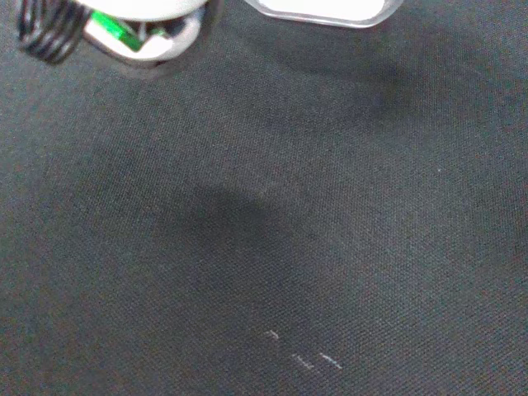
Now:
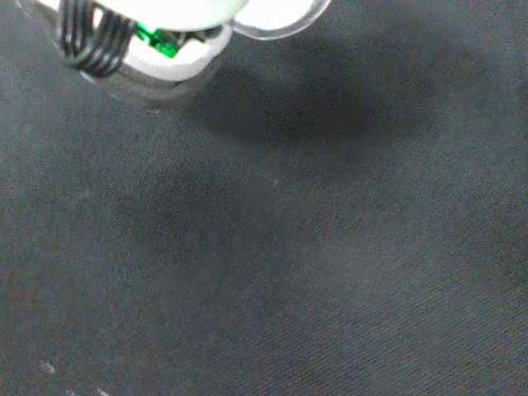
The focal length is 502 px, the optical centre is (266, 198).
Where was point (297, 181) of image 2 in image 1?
[459, 167]
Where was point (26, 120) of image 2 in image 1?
[206, 117]
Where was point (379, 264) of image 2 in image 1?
out of view
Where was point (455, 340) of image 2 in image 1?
out of view
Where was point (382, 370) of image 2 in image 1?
out of view
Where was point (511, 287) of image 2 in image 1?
out of view
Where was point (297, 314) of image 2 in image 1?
[480, 288]
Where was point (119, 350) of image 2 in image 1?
[327, 320]
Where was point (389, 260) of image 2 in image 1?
out of view
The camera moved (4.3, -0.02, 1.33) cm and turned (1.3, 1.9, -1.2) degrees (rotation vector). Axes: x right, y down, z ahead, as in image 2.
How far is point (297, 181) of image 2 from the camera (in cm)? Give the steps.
Match in image 1: (459, 167)
Lens distortion: small
Corrected for the turn = (459, 167) rotated by (-1.3, -1.9, 1.2) degrees = (440, 183)
Disparity in x = 440 - 297 = 143 px
Pixels from centre = 440 - 266 = 174 px
Depth = (focal length · move right - pixels from centre · move ahead) / disparity = (502 · 4.3 - 174 · 1.33) / 143 = (2158.6 - 231.42) / 143 = 1927.18 / 143 = 13.5 cm
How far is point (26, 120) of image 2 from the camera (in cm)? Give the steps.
Match in image 1: (206, 117)
Lens distortion: small
Corrected for the turn = (206, 117) rotated by (-1.3, -1.9, 1.2) degrees = (191, 127)
Disparity in x = 191 - 26 = 165 px
Pixels from centre = 191 - 266 = -75 px
Depth = (focal length · move right - pixels from centre · move ahead) / disparity = (502 · 4.3 - (-75) · 1.33) / 165 = (2158.6 - (-99.75)) / 165 = 2258.35 / 165 = 13.7 cm
